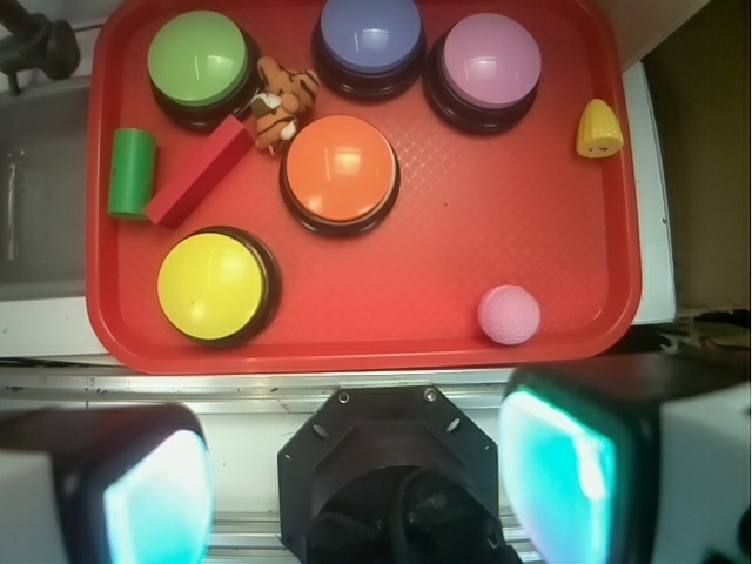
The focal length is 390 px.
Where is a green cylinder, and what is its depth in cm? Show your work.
Location: (133, 172)
Endpoints: (129, 217), (136, 128)
Size in the image = sqrt((136 - 129)**2 + (217 - 128)**2) = 89 px
Real size ~ 6.2 cm
Depth = focal length * real size / size in the image = 390 * 6.2 / 89 = 27.2 cm
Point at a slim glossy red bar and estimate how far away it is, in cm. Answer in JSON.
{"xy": [200, 172], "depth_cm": 25.7}
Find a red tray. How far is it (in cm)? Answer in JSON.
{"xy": [470, 272], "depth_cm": 28.7}
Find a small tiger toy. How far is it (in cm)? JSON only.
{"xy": [279, 100], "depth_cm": 25.8}
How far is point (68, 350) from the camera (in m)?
0.273
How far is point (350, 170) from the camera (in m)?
0.252
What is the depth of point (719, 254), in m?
0.278
